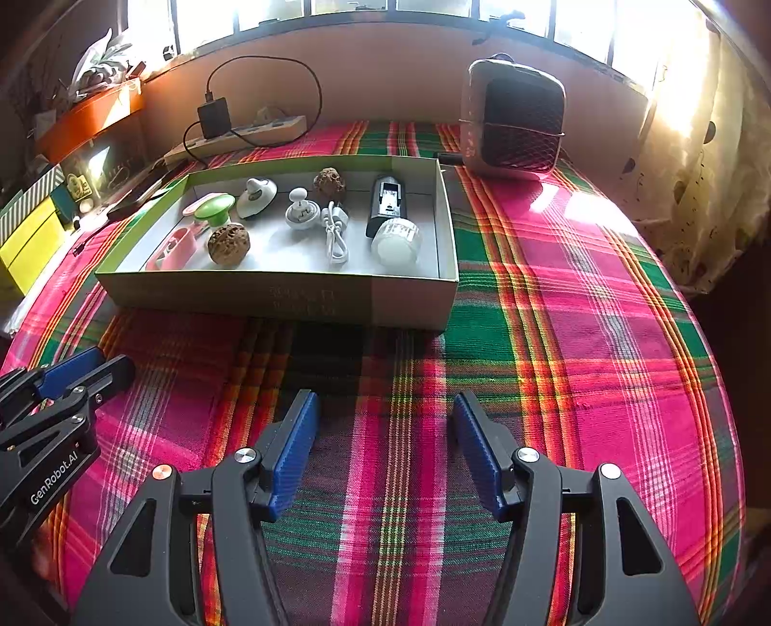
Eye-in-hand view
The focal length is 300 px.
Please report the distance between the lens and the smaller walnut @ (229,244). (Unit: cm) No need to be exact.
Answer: roughly 17 centimeters
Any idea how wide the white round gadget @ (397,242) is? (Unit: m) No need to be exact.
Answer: roughly 0.03 meters
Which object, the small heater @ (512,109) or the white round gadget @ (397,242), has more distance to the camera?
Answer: the small heater
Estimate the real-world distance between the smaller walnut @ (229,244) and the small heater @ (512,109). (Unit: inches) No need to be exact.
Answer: roughly 11 inches
